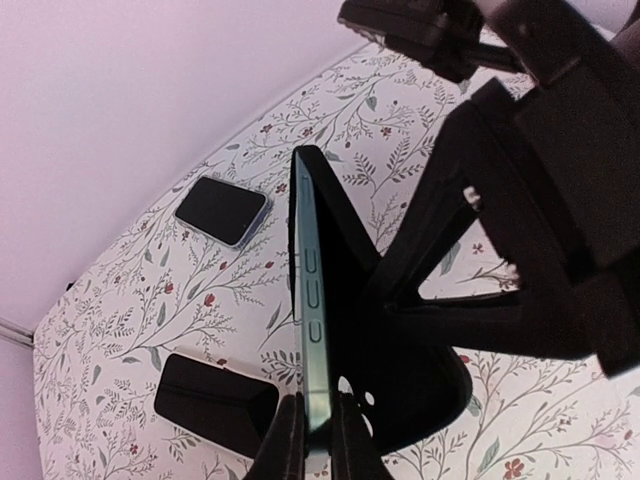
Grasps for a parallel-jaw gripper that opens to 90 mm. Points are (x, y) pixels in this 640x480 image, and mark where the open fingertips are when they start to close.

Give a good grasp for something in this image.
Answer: [[202, 445], [225, 359]]

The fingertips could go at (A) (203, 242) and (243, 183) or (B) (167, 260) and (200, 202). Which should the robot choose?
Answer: A

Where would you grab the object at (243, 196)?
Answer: [[200, 240], [239, 182]]

